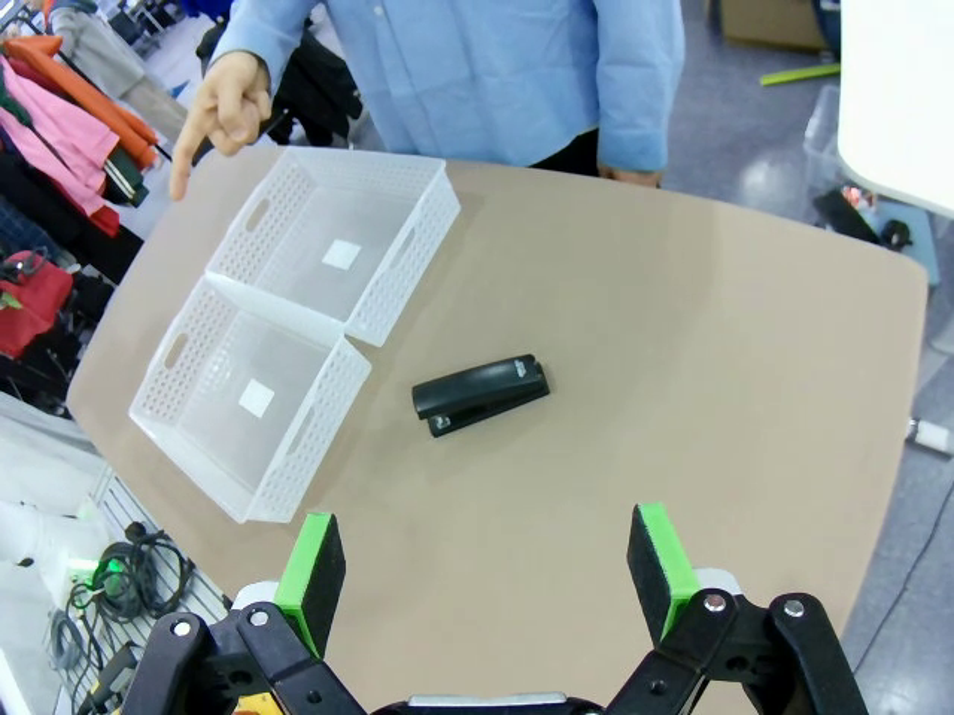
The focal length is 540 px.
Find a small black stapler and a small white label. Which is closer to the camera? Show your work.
Small black stapler: pixel (455, 401), depth: about 46.4 cm
Small white label: pixel (343, 252), depth: about 65.9 cm
Comparison: 46.4 < 65.9
Closer to the camera: small black stapler
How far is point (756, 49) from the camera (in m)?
1.71
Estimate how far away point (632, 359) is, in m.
0.47
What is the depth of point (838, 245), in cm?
43.1
